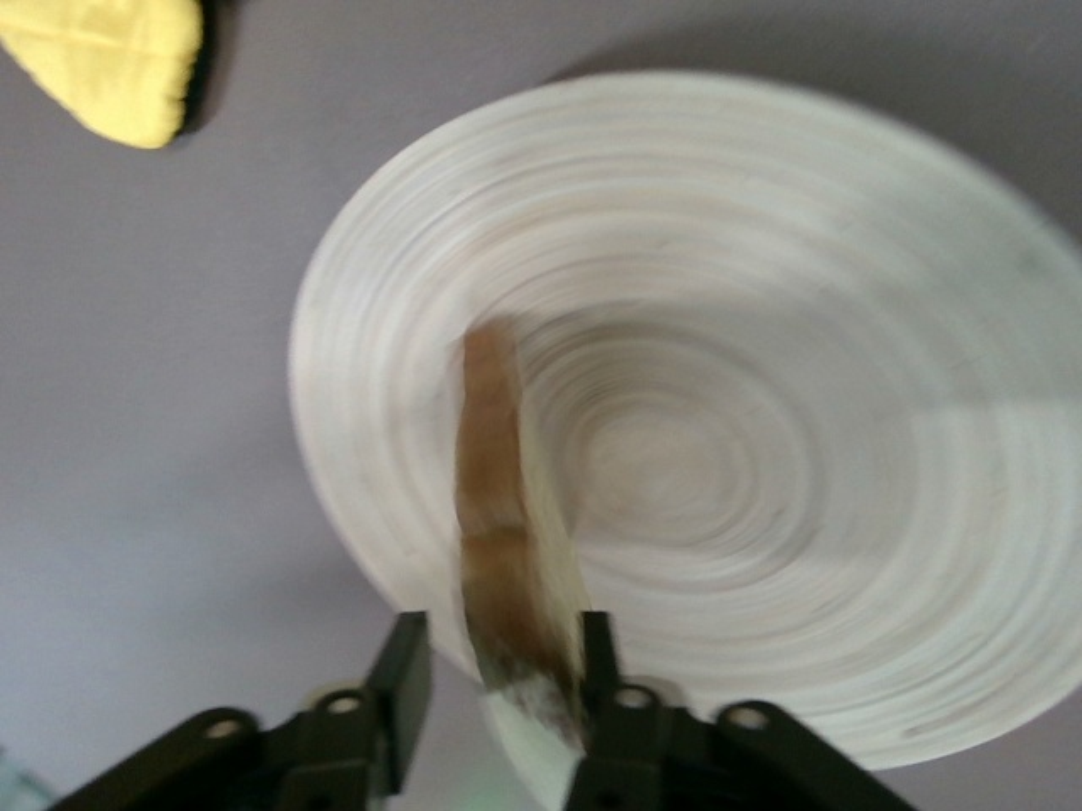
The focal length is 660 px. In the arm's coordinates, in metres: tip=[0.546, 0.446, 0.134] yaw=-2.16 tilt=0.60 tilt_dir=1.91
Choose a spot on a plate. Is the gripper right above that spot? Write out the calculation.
Plate: at (802, 328)
Where the gripper would land: (501, 646)
Offset right in the image ~ 0.056 m
Offset up in the image ~ 0.048 m
Image right, in the arm's axes = (cos(yaw), sin(yaw)) = (cos(-2.16), sin(-2.16)) = (-0.556, -0.831)
Image up, in the arm's axes = (-sin(yaw), cos(yaw)) = (0.831, -0.556)
Move = offset right * image right + offset up * image up = 0.056 * (-0.556, -0.831) + 0.048 * (0.831, -0.556) = (0.009, -0.073) m
Goal = tip + move = (0.546, 0.446) + (0.009, -0.073) = (0.555, 0.373) m
Distance to move = sqrt(0.009**2 + (-0.073)**2) = 0.074 m
Lined up (within 0.02 m)? 0.074 >= 0.02, so no
